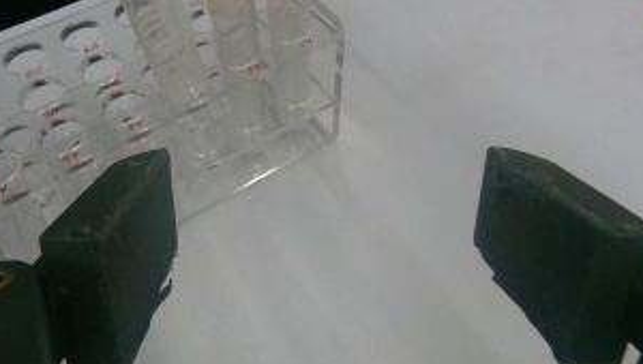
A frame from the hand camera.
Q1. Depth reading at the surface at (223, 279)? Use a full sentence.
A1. The surface at (223, 279) lies at roughly 202 millimetres from the camera.

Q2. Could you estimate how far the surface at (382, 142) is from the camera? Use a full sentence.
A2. In this image, the depth of the surface at (382, 142) is roughly 243 millimetres.

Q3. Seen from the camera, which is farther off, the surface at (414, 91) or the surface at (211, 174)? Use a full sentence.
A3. Of the surface at (414, 91) and the surface at (211, 174), the one sitting further away is the surface at (414, 91).

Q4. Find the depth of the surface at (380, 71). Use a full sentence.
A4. The depth of the surface at (380, 71) is 271 millimetres.

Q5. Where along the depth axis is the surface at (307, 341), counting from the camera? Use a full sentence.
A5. The surface at (307, 341) sits 188 millimetres from the camera.

